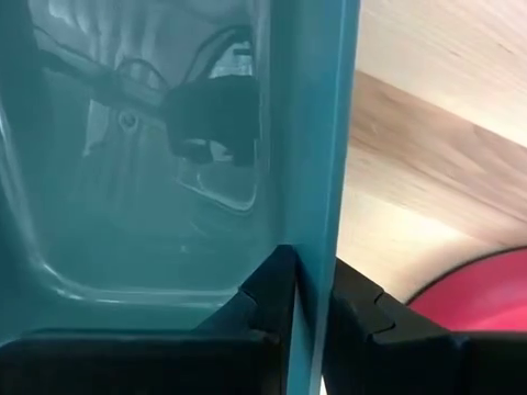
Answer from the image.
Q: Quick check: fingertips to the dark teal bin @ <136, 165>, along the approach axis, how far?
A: Approx. 0.046m
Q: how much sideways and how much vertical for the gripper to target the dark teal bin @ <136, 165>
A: Left by 0.066m; up by 0.019m
